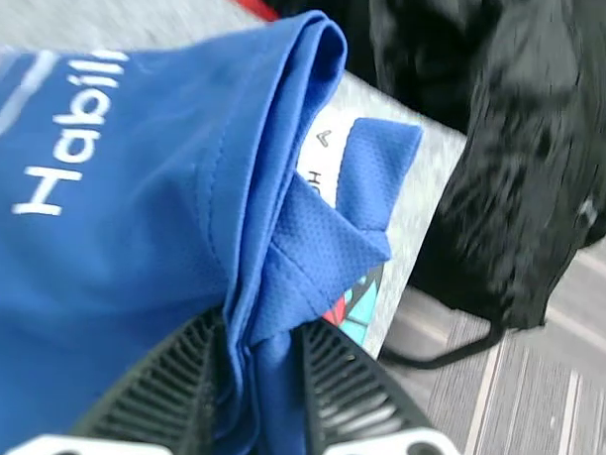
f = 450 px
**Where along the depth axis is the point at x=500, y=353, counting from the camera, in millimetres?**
1143 mm

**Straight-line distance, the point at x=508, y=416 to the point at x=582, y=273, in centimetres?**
50.2 cm

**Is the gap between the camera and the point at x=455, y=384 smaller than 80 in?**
Yes

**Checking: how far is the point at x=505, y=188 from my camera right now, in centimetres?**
43.3 cm

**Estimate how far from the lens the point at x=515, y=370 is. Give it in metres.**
1.144 m

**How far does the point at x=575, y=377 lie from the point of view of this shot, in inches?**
47.2 in

